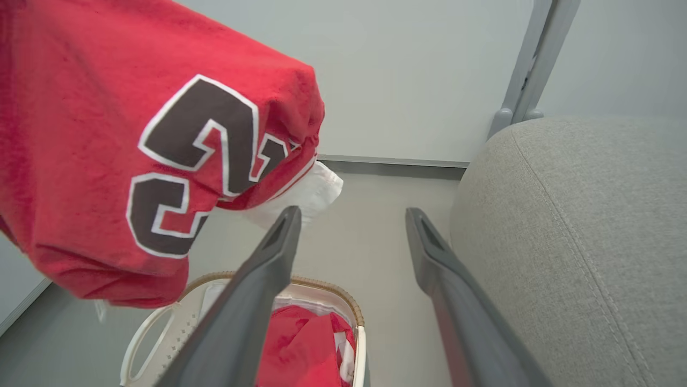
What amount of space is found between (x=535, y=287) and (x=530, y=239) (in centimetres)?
4.6

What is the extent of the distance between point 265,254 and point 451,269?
5.8cm

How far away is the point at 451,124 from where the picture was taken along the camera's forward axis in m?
0.63

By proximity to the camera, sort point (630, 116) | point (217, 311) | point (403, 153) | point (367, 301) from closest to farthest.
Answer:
1. point (217, 311)
2. point (630, 116)
3. point (367, 301)
4. point (403, 153)

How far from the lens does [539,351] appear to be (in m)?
0.20

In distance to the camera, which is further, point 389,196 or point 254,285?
point 389,196

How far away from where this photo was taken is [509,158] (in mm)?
324

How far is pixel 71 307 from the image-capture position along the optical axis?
505mm

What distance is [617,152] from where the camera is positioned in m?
0.26

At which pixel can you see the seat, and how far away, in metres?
(579,230), 0.219 metres

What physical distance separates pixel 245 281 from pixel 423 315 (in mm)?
466

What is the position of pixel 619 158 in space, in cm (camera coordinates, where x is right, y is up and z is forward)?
(28.3, 3.4, 25.6)

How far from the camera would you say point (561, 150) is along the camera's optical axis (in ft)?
0.95

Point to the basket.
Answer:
(351,317)

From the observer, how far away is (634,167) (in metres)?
0.24

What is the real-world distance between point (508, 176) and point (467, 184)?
9.6 centimetres

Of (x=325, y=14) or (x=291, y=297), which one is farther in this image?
(x=325, y=14)

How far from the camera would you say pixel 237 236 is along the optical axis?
2.096 ft

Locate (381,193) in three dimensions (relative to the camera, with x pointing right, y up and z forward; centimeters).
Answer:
(10.8, -0.4, 72.6)
